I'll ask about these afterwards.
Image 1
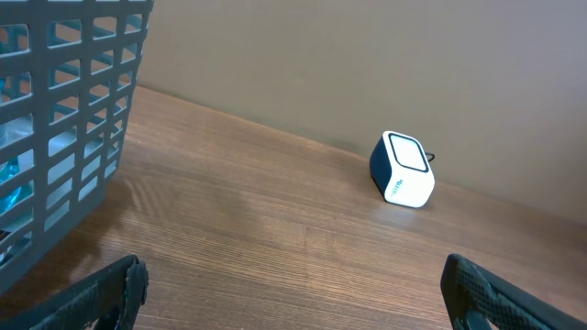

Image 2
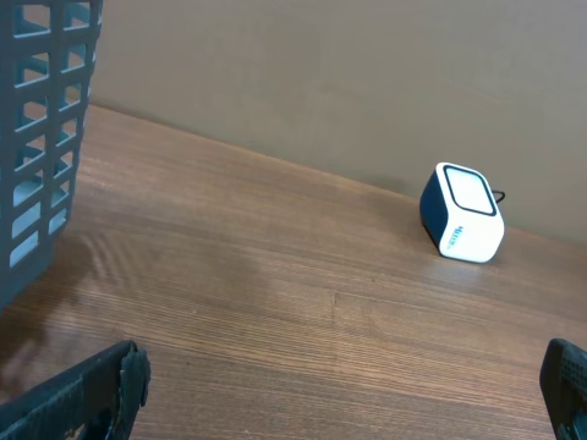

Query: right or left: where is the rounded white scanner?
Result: right
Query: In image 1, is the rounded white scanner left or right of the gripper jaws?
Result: right
